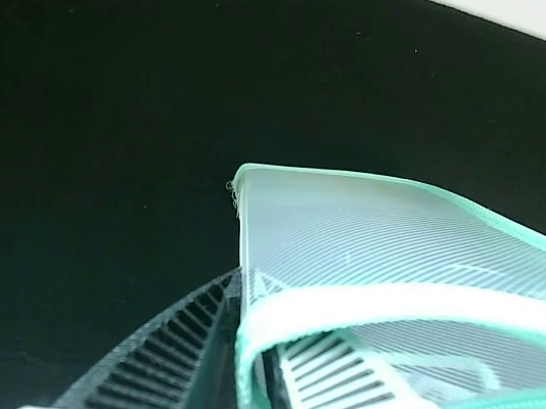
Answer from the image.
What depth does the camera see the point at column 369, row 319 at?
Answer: Around 0.109 meters
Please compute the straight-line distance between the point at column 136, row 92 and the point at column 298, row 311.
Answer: Around 0.218 meters
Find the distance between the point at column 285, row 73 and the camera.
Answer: Around 0.295 meters
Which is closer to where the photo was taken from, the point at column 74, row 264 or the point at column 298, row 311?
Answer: The point at column 298, row 311
